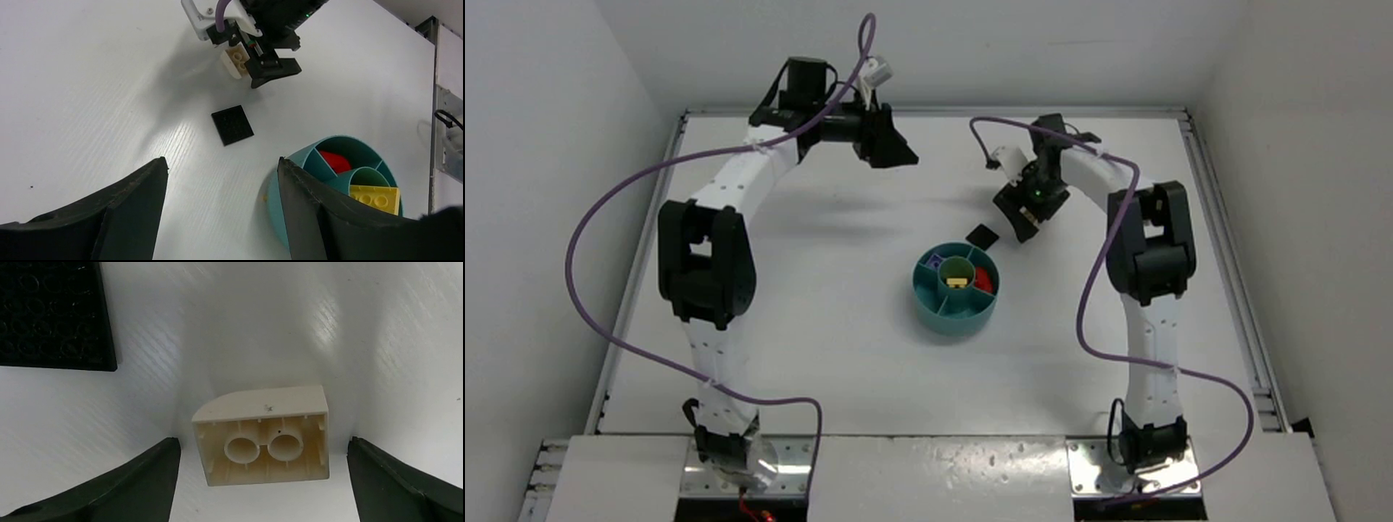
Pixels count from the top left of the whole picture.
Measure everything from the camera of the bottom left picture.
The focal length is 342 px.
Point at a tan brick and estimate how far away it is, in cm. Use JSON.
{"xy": [263, 435], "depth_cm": 12.7}
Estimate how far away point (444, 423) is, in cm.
14.5
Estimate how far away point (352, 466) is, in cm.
14.3
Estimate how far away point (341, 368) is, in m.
0.132
